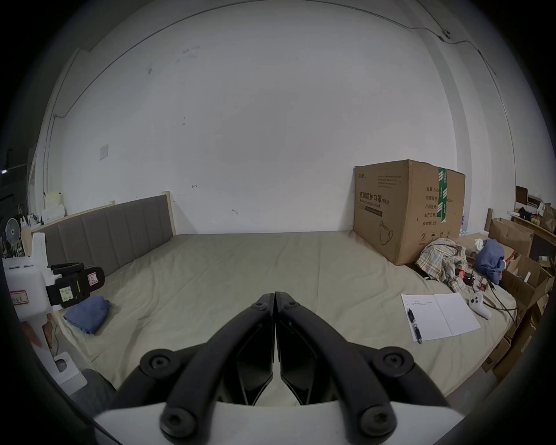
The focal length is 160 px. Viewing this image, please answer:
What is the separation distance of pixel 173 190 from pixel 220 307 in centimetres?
117.1

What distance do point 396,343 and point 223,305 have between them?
1.726 ft

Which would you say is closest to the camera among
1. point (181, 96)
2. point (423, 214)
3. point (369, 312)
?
point (369, 312)

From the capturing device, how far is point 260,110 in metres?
1.038

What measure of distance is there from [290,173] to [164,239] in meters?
1.104

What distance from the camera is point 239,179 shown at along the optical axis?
1.180 m

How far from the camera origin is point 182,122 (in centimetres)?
106.9

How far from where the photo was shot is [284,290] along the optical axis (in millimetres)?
562

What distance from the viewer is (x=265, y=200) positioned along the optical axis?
3.972 ft

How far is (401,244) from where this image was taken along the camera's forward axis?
0.629 metres

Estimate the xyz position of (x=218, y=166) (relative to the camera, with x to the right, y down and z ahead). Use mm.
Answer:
(-458, -430, 1160)

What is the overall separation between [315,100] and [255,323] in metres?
1.363

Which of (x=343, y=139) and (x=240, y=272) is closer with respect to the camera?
(x=240, y=272)

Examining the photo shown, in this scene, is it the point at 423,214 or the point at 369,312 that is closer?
the point at 369,312

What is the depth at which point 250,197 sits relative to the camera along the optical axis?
120.9 centimetres

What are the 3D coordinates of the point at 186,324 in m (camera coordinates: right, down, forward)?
(-0.272, 0.299, 0.377)

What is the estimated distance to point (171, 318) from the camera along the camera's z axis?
390 millimetres

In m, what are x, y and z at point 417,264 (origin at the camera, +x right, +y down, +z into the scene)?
(0.640, 0.189, 0.565)

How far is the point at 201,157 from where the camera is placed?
114.4 centimetres

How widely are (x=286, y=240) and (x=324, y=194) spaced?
0.456 metres

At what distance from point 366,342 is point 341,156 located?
1.150 metres

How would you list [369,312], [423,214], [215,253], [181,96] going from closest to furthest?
1. [369,312]
2. [423,214]
3. [215,253]
4. [181,96]

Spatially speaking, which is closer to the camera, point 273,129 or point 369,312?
point 369,312
